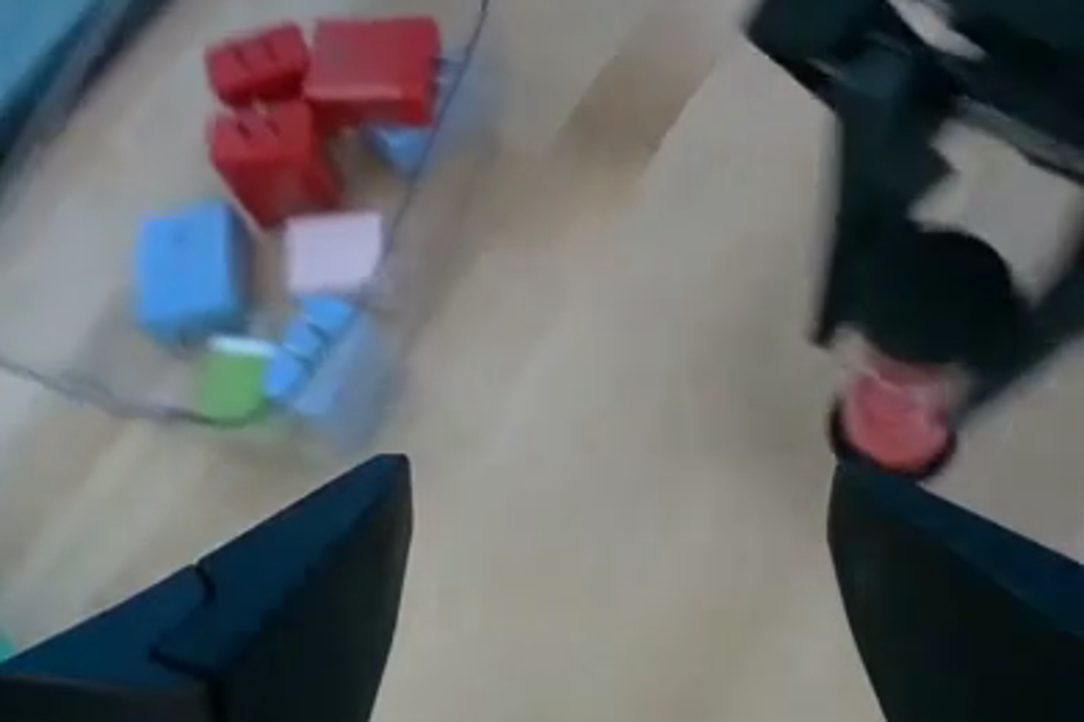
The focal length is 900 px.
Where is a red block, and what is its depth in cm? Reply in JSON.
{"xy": [264, 142], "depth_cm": 38.9}
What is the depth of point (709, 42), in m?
0.463
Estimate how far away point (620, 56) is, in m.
0.464
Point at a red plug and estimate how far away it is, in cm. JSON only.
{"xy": [374, 56], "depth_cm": 40.3}
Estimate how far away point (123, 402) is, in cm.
41.2
